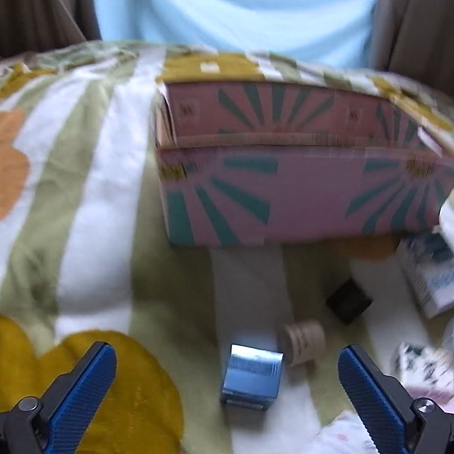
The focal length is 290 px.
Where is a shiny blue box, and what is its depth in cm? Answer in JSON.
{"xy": [251, 377], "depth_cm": 17.9}
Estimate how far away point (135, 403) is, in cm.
18.4
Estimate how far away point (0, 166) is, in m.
0.273
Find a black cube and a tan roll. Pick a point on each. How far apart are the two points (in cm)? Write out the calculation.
Black cube: at (349, 301), depth: about 23.3 cm
Tan roll: at (303, 340), depth: about 20.5 cm
Offset in the image plane: about 5.5 cm
Depth offset = 23.3 - 20.5 = 2.8 cm
Total distance = sqrt(offset in the image plane^2 + depth offset^2) = sqrt(5.5^2 + 2.8^2) = 6.2 cm
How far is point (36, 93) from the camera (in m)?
0.342
